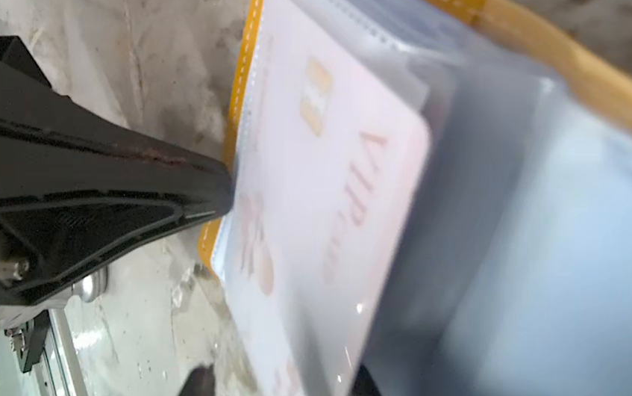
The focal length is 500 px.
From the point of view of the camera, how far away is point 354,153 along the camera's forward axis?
0.082m

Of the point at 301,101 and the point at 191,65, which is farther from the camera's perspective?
the point at 191,65

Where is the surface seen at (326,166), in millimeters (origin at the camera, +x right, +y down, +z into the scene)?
(2, -6, 91)

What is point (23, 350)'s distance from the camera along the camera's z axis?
35.0 centimetres

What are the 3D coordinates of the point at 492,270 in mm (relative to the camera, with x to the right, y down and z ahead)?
(28, 10, 86)

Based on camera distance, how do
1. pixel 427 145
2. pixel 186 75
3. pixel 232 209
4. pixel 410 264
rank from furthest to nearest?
1. pixel 186 75
2. pixel 232 209
3. pixel 410 264
4. pixel 427 145

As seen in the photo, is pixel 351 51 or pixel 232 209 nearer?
pixel 351 51

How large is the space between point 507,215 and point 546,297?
0.039 feet

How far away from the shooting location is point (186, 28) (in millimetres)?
158

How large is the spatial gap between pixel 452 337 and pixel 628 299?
0.098ft

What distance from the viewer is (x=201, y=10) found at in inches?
5.92

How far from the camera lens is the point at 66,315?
0.300 meters

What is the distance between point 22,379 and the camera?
15.33 inches

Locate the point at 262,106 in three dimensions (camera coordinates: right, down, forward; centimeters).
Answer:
(-1.3, -2.1, 11.9)

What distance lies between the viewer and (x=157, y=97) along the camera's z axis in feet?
0.593

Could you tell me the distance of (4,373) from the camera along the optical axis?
0.456 metres

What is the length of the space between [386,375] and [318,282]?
1.9 centimetres

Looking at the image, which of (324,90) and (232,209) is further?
(232,209)

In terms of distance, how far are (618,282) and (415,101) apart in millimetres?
34

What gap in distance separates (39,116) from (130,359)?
0.133 meters

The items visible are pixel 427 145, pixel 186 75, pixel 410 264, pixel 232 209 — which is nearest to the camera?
pixel 427 145

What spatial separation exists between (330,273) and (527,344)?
0.032 m

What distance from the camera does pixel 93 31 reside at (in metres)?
0.220
